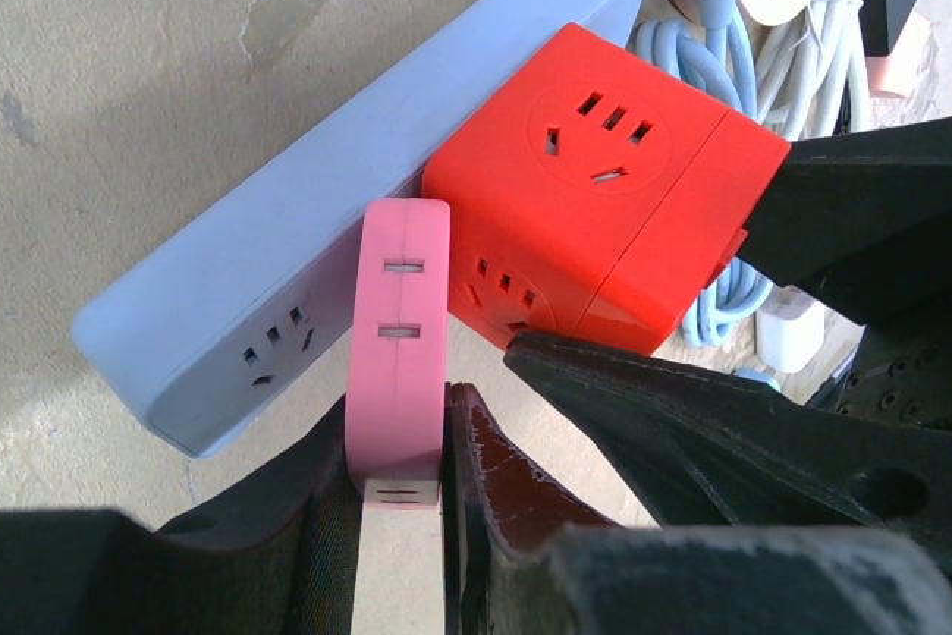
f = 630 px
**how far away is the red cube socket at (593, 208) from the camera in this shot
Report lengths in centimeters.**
12.4

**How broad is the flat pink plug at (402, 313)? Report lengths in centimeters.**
1.6

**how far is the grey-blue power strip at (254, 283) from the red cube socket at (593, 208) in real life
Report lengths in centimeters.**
6.7

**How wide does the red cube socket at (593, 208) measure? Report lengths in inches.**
2.3

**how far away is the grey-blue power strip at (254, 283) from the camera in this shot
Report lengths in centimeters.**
12.1

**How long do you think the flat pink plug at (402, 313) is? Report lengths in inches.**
2.2

